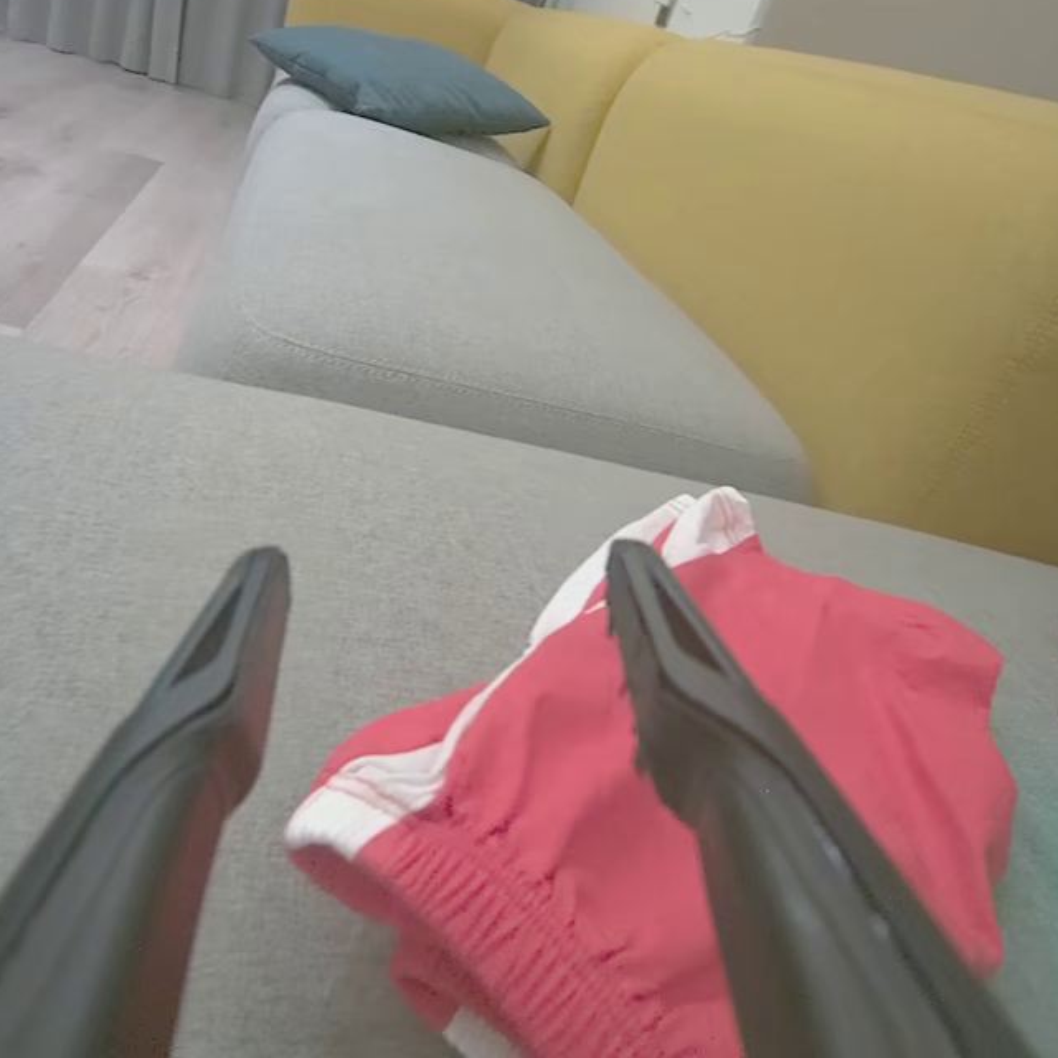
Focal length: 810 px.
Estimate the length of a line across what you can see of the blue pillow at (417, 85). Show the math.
Physical size ≈ 65.1 cm
Opposite edges: (255, 39), (548, 123)
Size in the image = √((548 − 255)² + (123 − 39)²) = 305 px
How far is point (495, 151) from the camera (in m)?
1.777
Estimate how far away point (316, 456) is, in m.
0.377
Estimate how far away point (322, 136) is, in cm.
118.9
